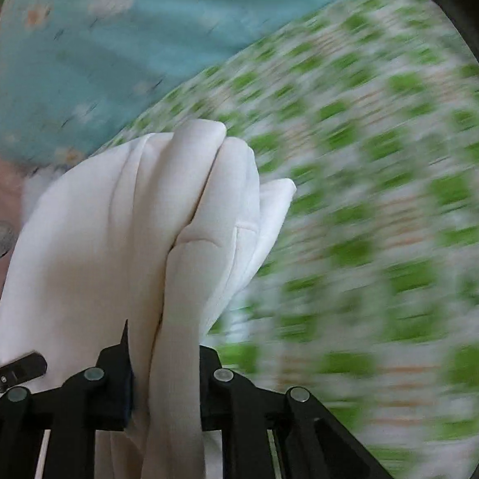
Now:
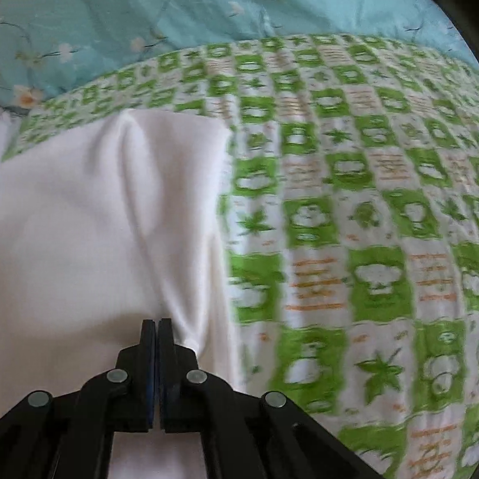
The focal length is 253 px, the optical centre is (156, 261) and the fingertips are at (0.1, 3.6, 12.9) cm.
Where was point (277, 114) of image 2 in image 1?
[281, 156]
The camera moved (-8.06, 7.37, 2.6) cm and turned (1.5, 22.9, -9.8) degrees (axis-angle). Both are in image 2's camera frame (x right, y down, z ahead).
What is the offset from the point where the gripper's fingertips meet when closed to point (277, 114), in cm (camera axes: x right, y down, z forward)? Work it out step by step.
Match in image 1: (281, 156)
Lens distortion: too large to triangulate
Depth by eye ≈ 20.2 cm
Right of the camera ≈ 12.2 cm
Down from the camera ≈ -14.8 cm
Offset = (right, down, depth) − fingertips = (12.2, -14.8, 20.2) − (0.1, 3.6, 12.9) = (12.1, -18.4, 7.3) cm
Between the fingers? no
